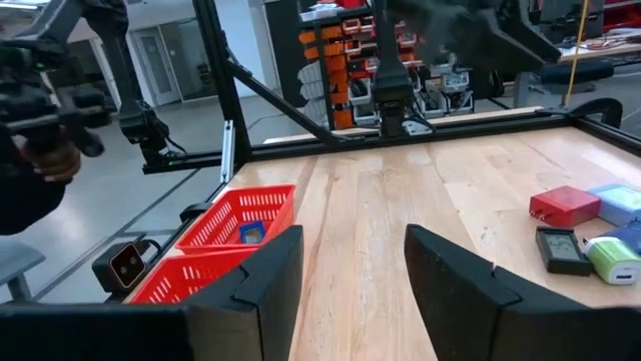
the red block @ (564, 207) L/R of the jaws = Right
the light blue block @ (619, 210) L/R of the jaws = Right
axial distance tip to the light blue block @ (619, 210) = 22.8 centimeters
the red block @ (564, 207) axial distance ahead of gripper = 24.2 centimeters
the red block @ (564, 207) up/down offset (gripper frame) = 10.1 centimeters down
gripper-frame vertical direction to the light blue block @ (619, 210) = Down
